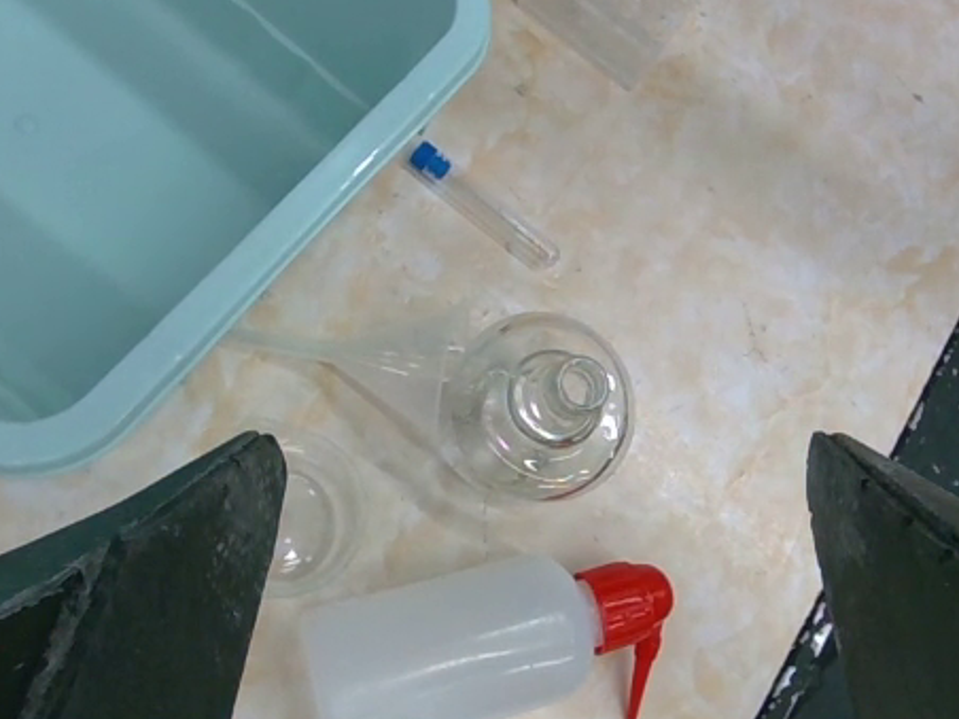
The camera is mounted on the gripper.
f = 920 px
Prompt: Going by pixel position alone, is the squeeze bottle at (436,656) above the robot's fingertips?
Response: Nope

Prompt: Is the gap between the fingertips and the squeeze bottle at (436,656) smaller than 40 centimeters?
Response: Yep

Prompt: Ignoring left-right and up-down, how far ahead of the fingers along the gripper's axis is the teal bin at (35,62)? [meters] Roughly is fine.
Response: 0.26 meters

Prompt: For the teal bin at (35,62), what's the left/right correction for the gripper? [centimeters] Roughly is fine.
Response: Left by 22 centimeters

